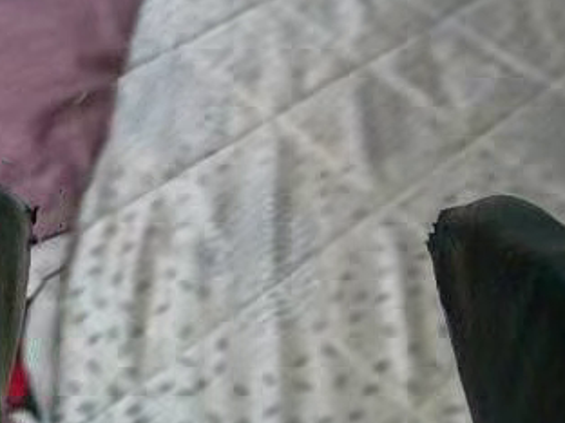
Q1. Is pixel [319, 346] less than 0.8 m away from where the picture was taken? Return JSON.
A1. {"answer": true}

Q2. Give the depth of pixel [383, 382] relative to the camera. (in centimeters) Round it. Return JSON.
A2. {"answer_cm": 40}

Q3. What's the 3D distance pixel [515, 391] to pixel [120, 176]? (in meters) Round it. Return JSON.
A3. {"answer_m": 0.40}

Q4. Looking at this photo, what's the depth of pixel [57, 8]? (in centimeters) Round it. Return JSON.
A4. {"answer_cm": 51}

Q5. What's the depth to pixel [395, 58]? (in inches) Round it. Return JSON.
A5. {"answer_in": 23}

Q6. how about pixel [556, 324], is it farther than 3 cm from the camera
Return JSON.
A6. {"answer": true}

